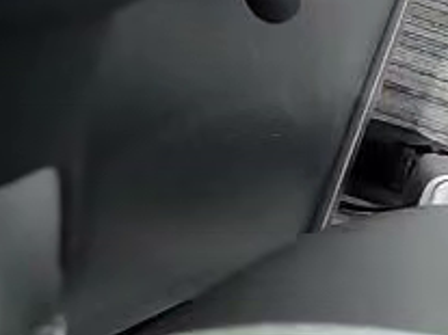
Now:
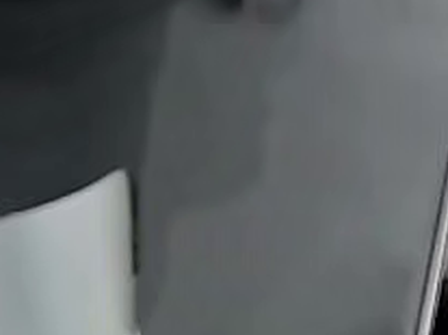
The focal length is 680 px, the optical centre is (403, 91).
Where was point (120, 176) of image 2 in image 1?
on the gripper
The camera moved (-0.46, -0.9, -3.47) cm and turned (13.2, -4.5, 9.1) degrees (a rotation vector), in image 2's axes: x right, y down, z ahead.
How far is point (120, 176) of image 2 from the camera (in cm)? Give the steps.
Same point in image 1: it moves with the camera, so can't triangulate
Depth: about 8.4 cm
